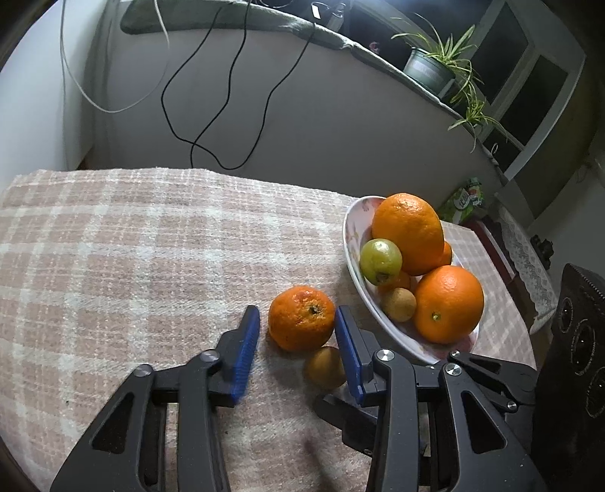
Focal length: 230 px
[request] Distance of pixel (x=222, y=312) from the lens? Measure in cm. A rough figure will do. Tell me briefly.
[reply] Estimated at 13 cm.
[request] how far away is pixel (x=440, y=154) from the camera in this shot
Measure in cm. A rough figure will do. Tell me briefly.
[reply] About 61 cm.
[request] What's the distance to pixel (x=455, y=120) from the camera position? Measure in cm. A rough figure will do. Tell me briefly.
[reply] Close to 50 cm.
